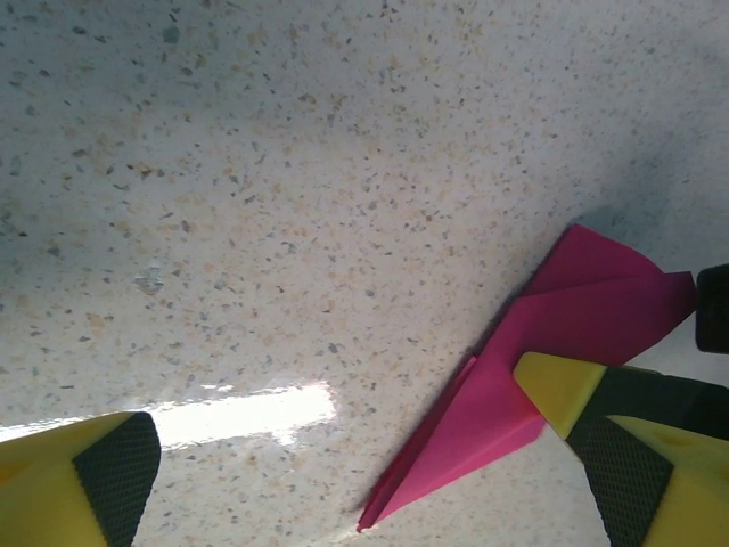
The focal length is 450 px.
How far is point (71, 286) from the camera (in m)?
0.125
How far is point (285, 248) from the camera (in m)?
0.157
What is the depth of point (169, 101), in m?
0.128
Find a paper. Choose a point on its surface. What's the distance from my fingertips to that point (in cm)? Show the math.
Where the fingertips would meet: pixel (370, 435), depth: about 9.3 cm
Paper: pixel (598, 302), depth: about 22.7 cm
Forward = object depth - fingertip depth = 22.7 - 9.3 = 13.4 cm
Right of the fingertips: about 12.0 cm
Down from the fingertips: about -1.9 cm
Total distance = sqrt(forward^2 + right^2 + down^2) = sqrt(13.4^2 + 12.0^2 + (-1.9)^2) = 18.1 cm
